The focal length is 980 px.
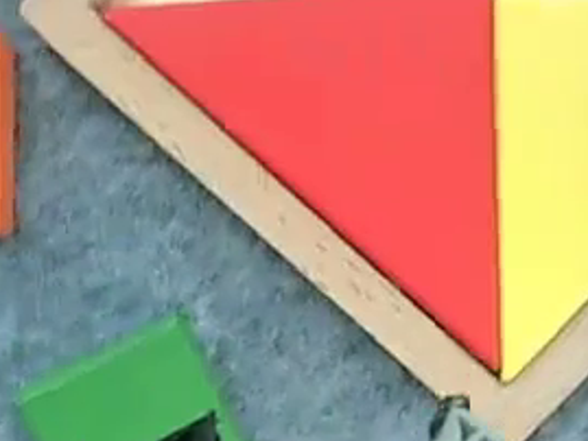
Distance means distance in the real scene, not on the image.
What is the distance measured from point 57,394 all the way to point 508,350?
0.09m

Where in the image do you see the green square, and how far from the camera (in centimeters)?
(132, 409), 18.2 centimeters

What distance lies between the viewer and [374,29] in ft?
0.59

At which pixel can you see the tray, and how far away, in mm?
[261, 180], 181 mm

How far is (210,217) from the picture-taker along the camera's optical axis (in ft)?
0.62

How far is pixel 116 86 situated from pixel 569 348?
0.10 metres

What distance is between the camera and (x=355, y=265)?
18.1 centimetres

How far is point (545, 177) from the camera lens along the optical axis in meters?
0.18

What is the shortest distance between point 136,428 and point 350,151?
65 mm

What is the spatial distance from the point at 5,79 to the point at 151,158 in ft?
0.10

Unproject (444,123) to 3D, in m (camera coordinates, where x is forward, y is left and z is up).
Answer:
(0.179, -0.027, 0.017)

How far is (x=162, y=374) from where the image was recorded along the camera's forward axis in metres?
0.18

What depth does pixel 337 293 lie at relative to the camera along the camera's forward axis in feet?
0.60

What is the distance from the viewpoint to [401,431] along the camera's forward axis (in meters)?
0.19

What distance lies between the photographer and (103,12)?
7.08 inches

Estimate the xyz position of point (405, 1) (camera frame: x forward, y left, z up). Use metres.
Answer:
(0.178, -0.019, 0.038)
